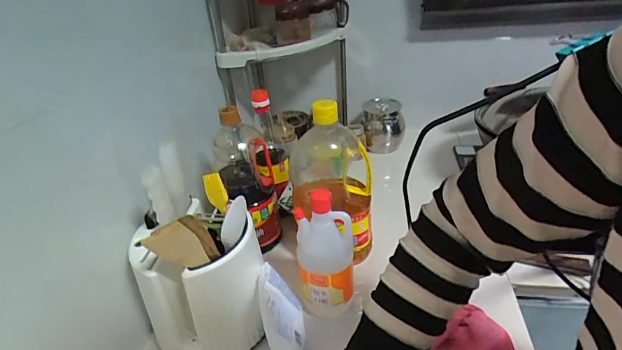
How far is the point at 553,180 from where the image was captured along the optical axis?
0.900 feet

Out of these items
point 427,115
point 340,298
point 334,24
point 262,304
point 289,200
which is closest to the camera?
point 262,304

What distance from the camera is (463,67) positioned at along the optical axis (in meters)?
1.419

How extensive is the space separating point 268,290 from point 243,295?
0.056m

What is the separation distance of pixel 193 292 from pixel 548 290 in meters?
0.589

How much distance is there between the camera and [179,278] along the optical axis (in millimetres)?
557

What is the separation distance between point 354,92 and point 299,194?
54.7 centimetres

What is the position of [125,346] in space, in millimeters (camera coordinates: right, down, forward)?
(-281, 259, 603)

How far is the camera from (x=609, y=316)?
10.27 inches

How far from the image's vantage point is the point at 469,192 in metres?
0.348

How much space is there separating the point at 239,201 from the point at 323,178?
24.6 centimetres

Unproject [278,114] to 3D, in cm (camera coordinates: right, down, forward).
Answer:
(-9.7, -18.1, 118.8)

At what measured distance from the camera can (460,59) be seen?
140.5 centimetres

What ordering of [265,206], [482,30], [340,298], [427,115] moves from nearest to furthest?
[340,298] < [265,206] < [482,30] < [427,115]

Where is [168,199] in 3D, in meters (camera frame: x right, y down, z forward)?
(-0.197, 0.034, 0.548)

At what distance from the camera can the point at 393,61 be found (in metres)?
1.244

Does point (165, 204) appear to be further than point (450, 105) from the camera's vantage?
No

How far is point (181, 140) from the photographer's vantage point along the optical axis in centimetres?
112.0

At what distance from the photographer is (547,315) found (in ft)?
2.463

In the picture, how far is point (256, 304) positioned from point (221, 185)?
7.48 inches

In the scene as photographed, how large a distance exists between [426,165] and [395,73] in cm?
32.7

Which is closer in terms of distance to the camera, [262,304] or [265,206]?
[262,304]
